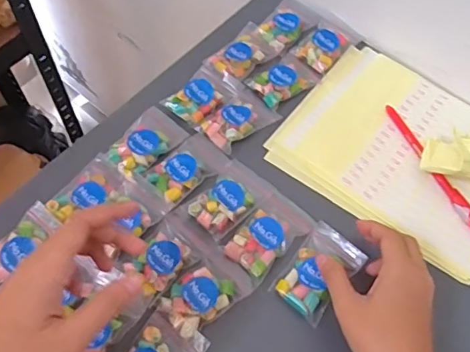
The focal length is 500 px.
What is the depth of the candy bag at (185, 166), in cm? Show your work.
Endpoints: (156, 193), (214, 146)
Actual size ~ 6.9 cm
Apparent size = sqrt((214 - 156)**2 + (193 - 146)**2) = 75 px
Distance = focal length * actual size / apparent size = 500 * 6.9 / 75 = 46.0 cm
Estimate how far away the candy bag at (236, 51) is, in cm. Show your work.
Endpoints: (215, 70), (262, 30)
Actual size ~ 6.6 cm
Apparent size = sqrt((262 - 215)**2 + (70 - 30)**2) = 62 px
Distance = focal length * actual size / apparent size = 500 * 6.6 / 62 = 53.2 cm
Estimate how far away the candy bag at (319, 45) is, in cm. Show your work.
Endpoints: (340, 27), (307, 65)
Actual size ~ 5.4 cm
Apparent size = sqrt((340 - 307)**2 + (65 - 27)**2) = 50 px
Distance = focal length * actual size / apparent size = 500 * 5.4 / 50 = 54.0 cm
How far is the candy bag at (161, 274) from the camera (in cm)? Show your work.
Endpoints: (132, 305), (191, 248)
Actual size ~ 6.7 cm
Apparent size = sqrt((191 - 132)**2 + (305 - 248)**2) = 82 px
Distance = focal length * actual size / apparent size = 500 * 6.7 / 82 = 40.9 cm
